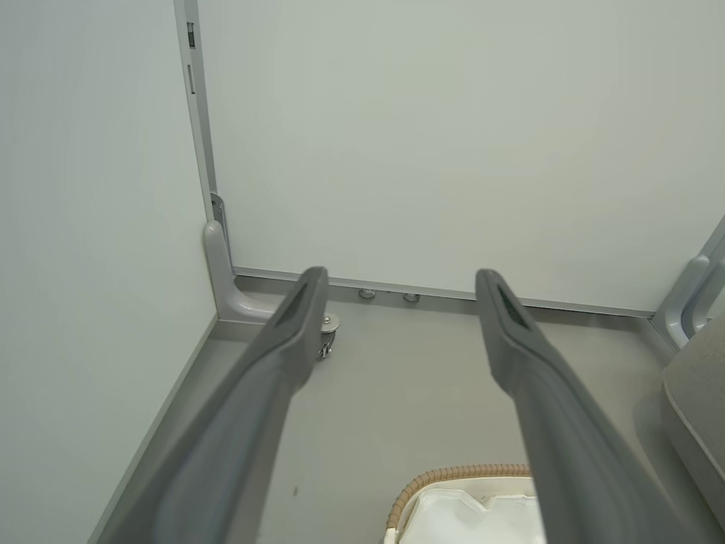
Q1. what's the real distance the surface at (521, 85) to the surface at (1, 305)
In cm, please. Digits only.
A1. 64.4

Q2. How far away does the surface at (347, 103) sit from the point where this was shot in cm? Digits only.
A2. 56.6

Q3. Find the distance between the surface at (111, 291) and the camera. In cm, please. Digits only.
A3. 37.6

